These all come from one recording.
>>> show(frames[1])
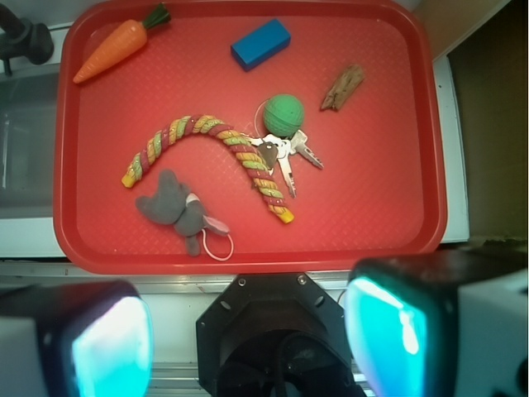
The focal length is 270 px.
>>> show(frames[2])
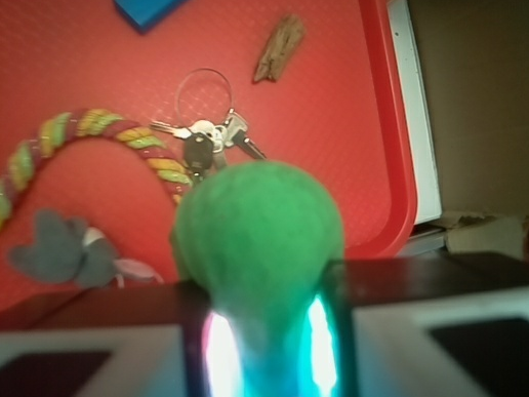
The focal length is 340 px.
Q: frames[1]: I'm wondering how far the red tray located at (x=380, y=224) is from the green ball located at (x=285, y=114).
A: 0.151 m
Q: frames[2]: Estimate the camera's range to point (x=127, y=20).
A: 0.240 m
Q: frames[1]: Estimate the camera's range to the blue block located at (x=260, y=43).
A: 0.281 m
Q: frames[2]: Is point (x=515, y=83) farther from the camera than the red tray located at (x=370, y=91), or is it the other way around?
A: the red tray located at (x=370, y=91)
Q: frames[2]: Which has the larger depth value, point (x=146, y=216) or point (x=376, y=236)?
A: point (x=376, y=236)
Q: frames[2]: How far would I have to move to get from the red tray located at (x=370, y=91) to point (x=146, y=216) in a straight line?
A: 0.216 m
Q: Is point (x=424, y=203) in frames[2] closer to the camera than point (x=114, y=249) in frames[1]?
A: no
